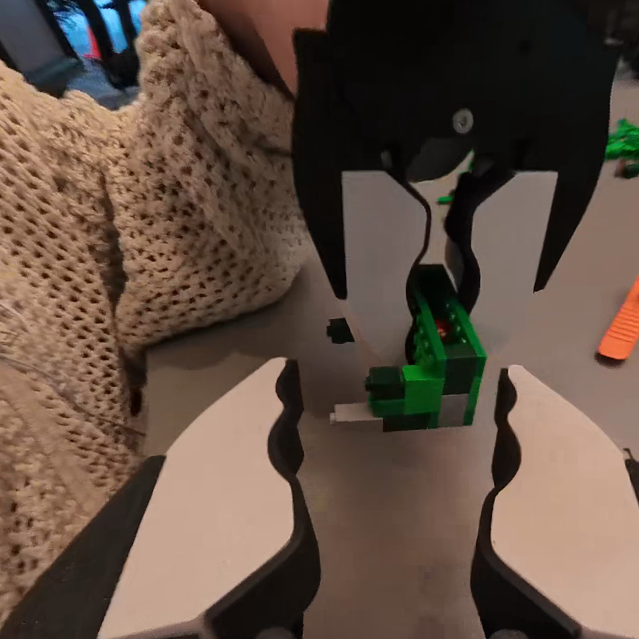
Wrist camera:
Which is the more distant of the surface at x=467, y=119 and the surface at x=17, y=35?
The surface at x=17, y=35

Looking at this photo, what's the depth of the surface at x=635, y=523?
63 mm

I need to know: is the surface at x=269, y=4 nearer the camera than the surface at x=396, y=188 is?
No

